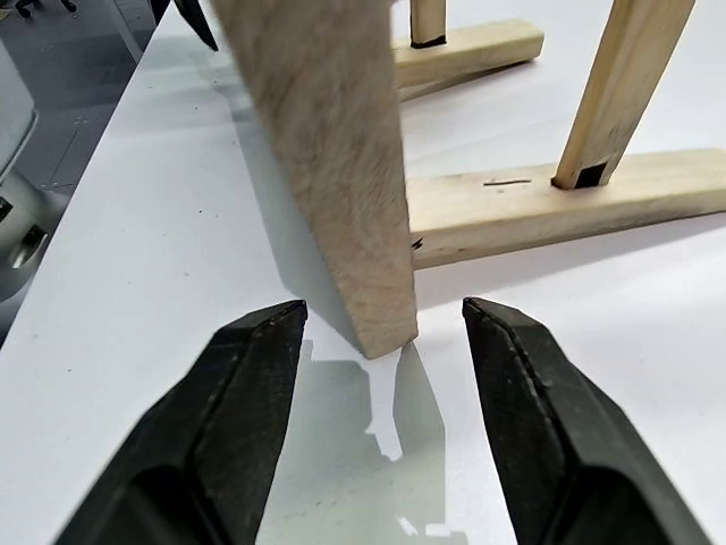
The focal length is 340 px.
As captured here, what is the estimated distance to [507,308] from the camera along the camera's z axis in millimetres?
88

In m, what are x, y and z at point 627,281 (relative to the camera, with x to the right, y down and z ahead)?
(0.113, -0.004, 0.154)

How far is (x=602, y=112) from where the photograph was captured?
13.0 cm

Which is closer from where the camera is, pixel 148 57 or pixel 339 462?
pixel 339 462

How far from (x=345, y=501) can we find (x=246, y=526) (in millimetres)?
53

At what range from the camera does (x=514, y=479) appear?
6.8 centimetres

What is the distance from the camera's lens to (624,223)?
0.165 m

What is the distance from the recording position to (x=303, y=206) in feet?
0.241

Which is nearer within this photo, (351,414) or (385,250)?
(385,250)

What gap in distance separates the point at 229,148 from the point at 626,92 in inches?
8.91

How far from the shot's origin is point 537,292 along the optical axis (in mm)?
154

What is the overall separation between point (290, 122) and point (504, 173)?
0.131 metres

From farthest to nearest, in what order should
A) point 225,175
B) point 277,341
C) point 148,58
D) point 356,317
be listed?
point 148,58 > point 225,175 > point 356,317 > point 277,341

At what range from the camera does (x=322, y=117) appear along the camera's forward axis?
0.063 metres

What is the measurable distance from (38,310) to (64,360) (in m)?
0.040

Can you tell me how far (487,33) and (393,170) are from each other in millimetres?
256

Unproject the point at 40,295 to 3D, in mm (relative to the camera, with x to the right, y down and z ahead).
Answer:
(-171, 3, 175)

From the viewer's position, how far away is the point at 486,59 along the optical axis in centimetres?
25.4

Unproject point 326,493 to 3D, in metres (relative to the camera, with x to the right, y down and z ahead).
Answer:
(-0.016, 0.067, 0.114)

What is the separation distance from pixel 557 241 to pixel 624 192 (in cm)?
3.4

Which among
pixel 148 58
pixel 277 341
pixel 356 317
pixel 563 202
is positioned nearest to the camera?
pixel 277 341

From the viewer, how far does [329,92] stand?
2.38 inches

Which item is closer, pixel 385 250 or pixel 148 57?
pixel 385 250
